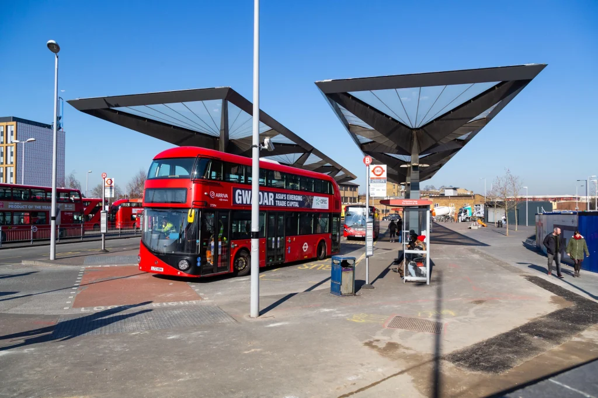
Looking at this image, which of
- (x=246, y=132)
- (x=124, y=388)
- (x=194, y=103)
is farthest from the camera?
(x=246, y=132)

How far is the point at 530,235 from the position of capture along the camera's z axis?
40.2 meters

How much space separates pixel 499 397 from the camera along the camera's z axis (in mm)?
5051

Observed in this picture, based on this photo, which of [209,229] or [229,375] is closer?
[229,375]

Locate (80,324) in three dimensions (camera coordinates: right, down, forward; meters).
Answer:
(-4.54, 2.61, 8.49)

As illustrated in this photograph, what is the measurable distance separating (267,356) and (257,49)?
6.45m

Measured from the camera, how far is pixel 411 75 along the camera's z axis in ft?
60.3

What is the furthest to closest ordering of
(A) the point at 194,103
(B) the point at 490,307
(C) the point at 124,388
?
(A) the point at 194,103, (B) the point at 490,307, (C) the point at 124,388

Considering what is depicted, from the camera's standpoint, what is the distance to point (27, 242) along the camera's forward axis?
28375 mm

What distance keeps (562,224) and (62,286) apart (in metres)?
20.6

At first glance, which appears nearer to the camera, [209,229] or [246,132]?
[209,229]

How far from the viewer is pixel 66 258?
19188mm

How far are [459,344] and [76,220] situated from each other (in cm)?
3538

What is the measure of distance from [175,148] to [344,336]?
883cm

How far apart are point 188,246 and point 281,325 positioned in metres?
5.44

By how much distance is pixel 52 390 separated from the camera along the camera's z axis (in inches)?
205

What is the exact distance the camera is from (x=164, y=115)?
2247 centimetres

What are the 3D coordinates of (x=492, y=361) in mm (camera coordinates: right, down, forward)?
(2973, 2498, 6270)

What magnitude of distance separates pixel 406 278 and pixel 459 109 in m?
12.1

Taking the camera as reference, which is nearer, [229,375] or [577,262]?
[229,375]

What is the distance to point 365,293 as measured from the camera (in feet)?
38.9

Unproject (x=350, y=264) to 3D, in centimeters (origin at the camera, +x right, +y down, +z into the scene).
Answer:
(149, 188, 1179)

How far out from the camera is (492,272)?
16.0 m
